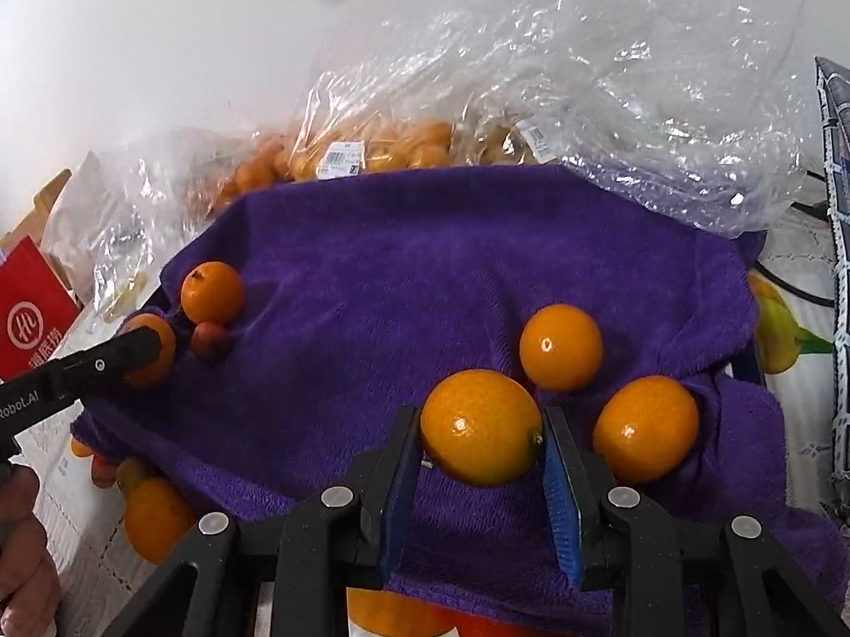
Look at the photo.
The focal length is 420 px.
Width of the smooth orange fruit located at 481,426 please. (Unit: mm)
Something like 34 millimeters.
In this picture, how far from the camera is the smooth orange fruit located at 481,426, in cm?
About 10.5 centimeters.
